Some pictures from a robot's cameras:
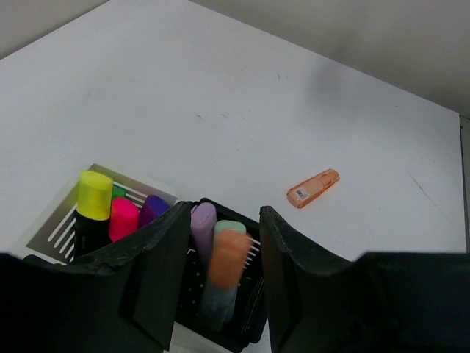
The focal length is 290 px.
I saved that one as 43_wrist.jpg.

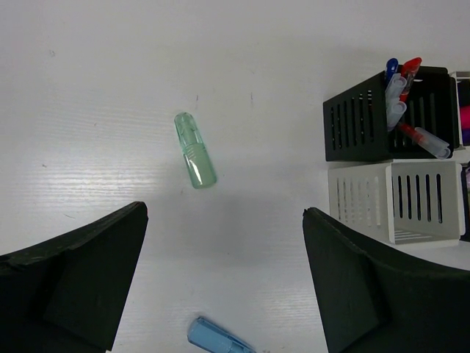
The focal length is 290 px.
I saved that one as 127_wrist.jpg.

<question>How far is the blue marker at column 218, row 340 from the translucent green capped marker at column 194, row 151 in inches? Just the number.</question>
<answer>8</answer>
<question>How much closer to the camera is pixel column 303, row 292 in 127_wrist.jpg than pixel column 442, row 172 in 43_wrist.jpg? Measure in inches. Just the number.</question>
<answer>4</answer>
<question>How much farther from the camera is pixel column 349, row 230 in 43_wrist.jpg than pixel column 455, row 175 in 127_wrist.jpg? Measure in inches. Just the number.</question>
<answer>3</answer>
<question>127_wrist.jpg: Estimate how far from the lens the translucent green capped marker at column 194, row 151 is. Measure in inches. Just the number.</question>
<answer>12</answer>
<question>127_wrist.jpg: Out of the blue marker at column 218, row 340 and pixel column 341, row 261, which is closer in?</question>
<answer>pixel column 341, row 261</answer>
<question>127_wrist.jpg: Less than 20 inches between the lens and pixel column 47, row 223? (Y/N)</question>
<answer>Y.</answer>
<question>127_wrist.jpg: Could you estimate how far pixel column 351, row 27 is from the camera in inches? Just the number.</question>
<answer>15</answer>
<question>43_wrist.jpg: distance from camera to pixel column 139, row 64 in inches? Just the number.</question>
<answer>18</answer>
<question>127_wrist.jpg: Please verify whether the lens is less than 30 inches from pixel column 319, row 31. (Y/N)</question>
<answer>Y.</answer>
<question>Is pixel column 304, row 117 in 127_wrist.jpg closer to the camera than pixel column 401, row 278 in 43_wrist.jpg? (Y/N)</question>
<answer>N.</answer>
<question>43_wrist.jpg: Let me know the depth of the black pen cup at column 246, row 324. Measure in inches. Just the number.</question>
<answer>8</answer>
